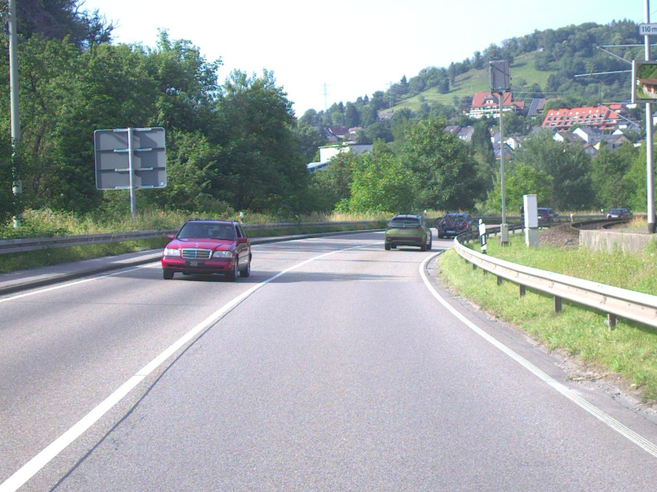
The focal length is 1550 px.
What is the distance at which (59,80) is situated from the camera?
6833 cm

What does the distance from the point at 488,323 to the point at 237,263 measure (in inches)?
622

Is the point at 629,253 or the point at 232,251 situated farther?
the point at 232,251

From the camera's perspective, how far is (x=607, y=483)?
883cm

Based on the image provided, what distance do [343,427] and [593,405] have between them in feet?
8.10

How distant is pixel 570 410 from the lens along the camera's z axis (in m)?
12.1

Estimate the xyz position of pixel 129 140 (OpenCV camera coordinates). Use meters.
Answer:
(-7.65, -4.05, 59.61)

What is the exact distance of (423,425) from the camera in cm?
1120

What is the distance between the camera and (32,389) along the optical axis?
13.0 meters

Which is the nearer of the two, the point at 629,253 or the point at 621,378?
the point at 621,378

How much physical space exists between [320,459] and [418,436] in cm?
123

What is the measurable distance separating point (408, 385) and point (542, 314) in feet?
26.5

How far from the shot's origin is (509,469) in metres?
9.32

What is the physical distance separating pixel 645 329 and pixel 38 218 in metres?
29.1

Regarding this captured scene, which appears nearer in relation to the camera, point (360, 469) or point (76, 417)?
point (360, 469)

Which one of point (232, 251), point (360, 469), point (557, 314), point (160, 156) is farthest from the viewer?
point (160, 156)

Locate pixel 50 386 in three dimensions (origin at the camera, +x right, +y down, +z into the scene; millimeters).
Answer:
(-2394, 1206, 13366)

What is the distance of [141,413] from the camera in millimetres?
11667

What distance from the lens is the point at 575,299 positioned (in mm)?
21988

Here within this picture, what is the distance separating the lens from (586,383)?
1413 centimetres

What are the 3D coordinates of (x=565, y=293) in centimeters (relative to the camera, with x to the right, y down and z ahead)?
(361, 73, 2358)

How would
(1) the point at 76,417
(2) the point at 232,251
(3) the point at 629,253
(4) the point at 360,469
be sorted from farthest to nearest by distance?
(2) the point at 232,251 → (3) the point at 629,253 → (1) the point at 76,417 → (4) the point at 360,469

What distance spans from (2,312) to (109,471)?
537 inches
